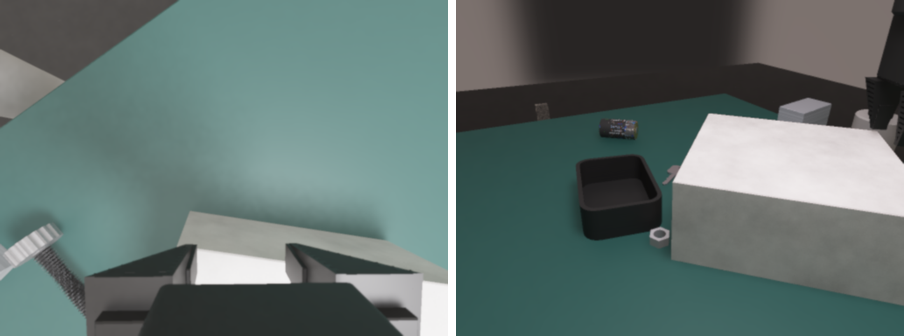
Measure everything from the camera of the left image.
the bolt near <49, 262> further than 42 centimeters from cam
no
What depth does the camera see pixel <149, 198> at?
22.5 centimeters
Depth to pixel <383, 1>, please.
22.6 centimeters
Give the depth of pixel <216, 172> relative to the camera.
22.6 centimeters
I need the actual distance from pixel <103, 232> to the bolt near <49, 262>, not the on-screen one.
4.3 centimeters
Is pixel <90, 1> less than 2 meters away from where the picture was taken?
yes
